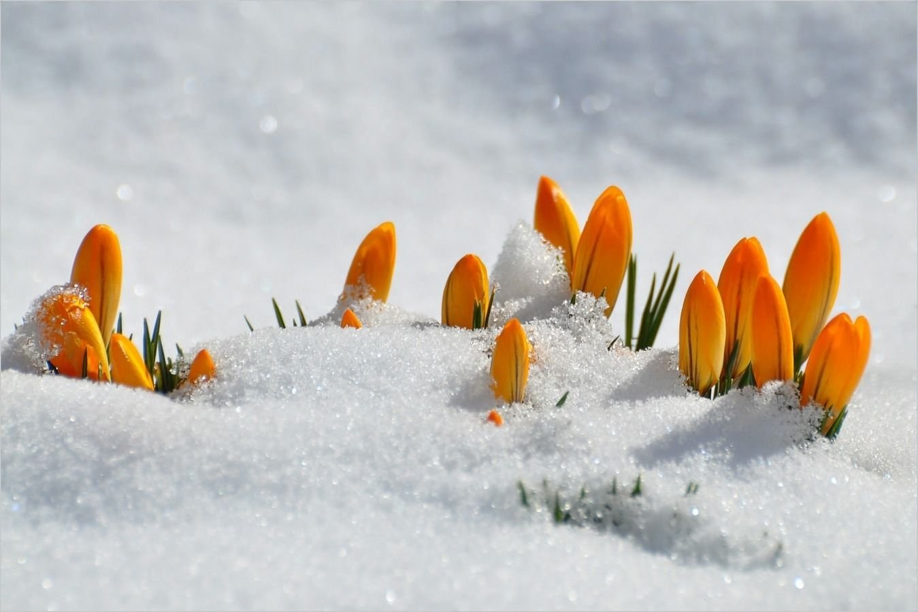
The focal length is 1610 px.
The group of crocus flowers at [775, 326] sits 36.6 cm from the camera.
Along the viewing axis, the clump of green leaves at [649, 306] lies beyond point [158, 415] by 5.9 cm.
The scene depth at the crocus bud at [812, 283] is 38.8 cm.
The distance between the camera and point [662, 416] comes out to 37.4 cm.
Judging by eye, point [273, 350] is 39.4 cm from the camera.
Measured from the camera, point [644, 443] is 36.4 cm away.
